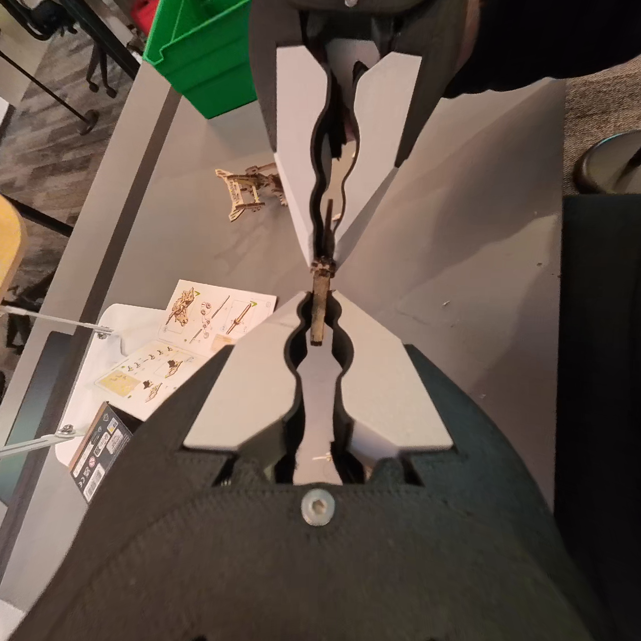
Depth comparison between the green bin @ <201, 59> and the small toothed collar @ <323, 267>: which is farther?

The green bin.

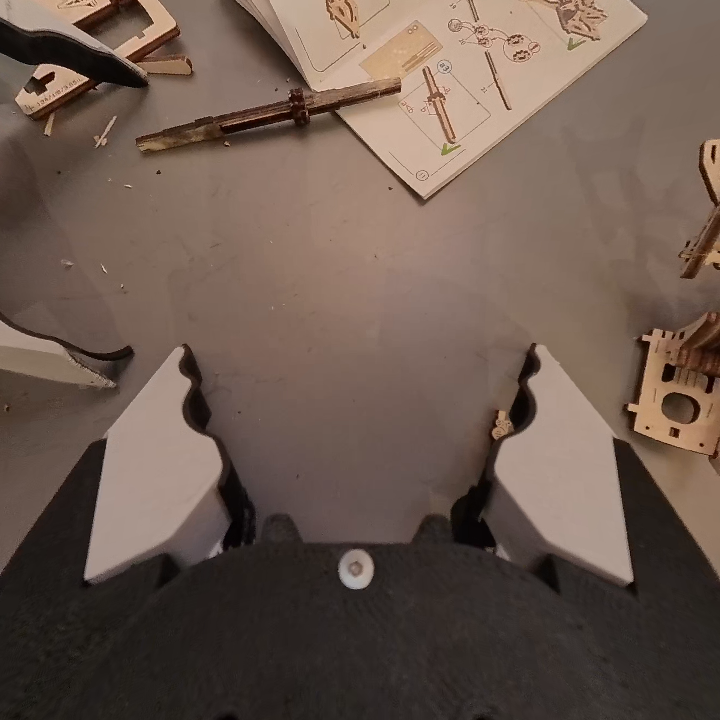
Depth comparison between point <347, 180> and point <146, 403>: which is farther?

Point <347, 180>.

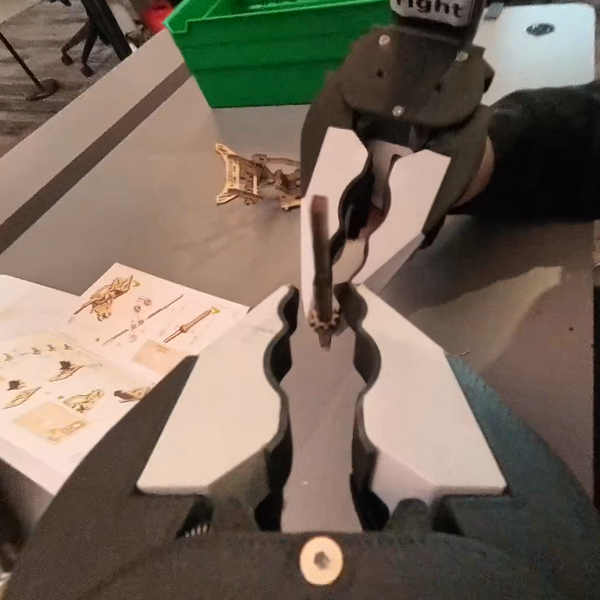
Depth comparison between the rod @ <320, 258> and point <336, 454>: which is farther?

Point <336, 454>.

